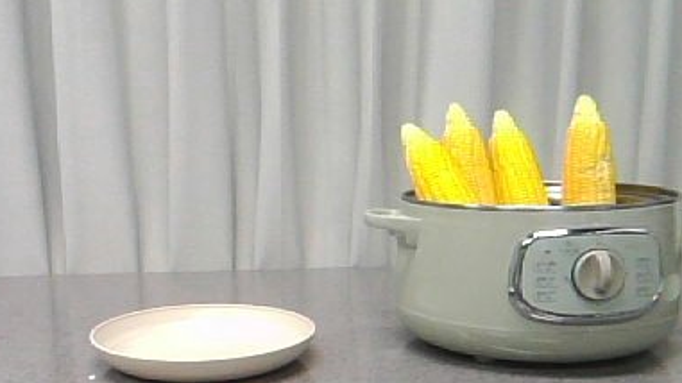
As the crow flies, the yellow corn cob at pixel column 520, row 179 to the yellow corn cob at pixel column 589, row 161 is 6 centimeters.
